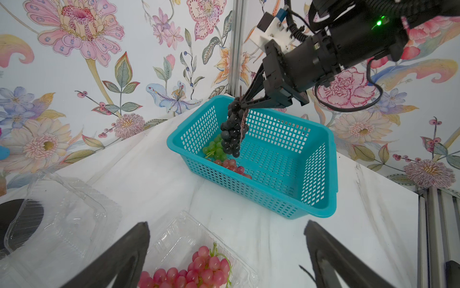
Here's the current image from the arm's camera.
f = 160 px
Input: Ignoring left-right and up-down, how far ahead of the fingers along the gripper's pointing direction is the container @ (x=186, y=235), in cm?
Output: about 14.3 centimetres
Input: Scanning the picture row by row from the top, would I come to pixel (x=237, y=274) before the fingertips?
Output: no
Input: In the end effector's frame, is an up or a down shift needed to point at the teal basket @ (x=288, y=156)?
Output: down
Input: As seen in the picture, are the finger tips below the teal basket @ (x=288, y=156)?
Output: yes
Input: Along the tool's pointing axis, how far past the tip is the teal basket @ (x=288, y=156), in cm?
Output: about 35.1 centimetres
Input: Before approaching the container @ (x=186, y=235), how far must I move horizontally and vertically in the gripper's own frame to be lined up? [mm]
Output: left by 83 millimetres; down by 213 millimetres
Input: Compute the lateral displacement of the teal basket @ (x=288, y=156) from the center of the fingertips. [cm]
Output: right by 18.2 centimetres
